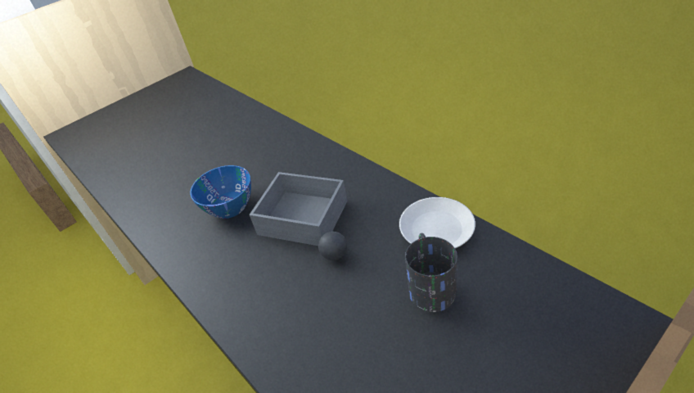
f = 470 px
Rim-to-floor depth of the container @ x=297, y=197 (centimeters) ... 5.6
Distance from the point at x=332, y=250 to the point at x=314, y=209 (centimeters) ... 17.1
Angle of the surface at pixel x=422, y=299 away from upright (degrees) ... 1
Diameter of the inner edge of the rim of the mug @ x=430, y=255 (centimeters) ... 8.2
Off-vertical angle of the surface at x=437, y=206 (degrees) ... 61
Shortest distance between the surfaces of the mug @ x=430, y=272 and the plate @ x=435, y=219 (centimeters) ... 1.6
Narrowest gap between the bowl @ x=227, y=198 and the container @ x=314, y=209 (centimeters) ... 4.3
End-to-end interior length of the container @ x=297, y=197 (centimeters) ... 14.8
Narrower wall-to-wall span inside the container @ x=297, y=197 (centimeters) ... 12.9
